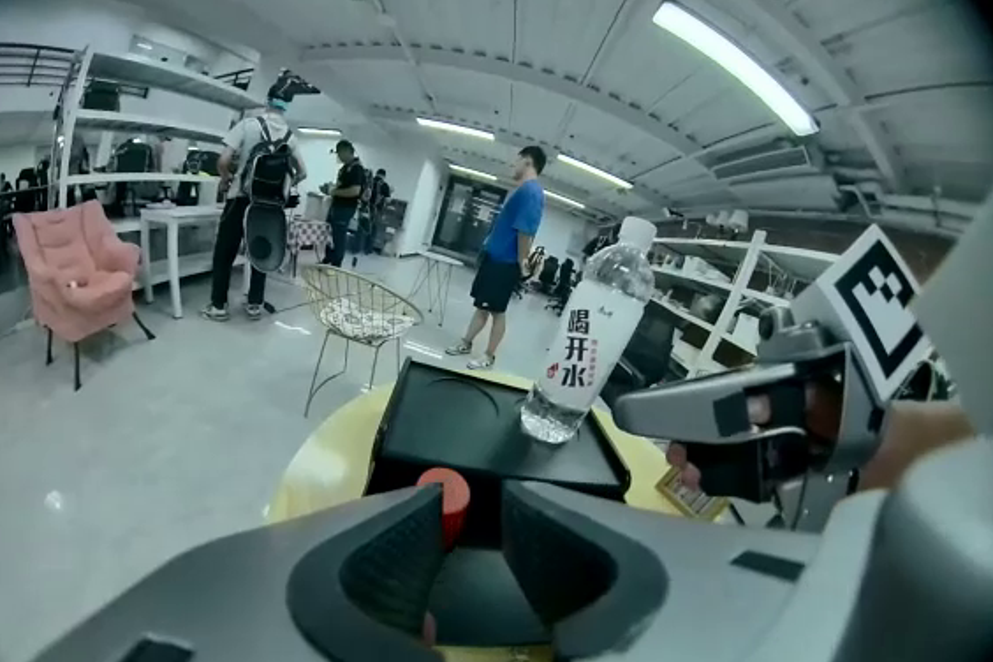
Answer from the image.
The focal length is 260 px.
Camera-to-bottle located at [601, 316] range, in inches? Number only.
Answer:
7.9
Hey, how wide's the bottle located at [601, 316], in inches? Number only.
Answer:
2.4
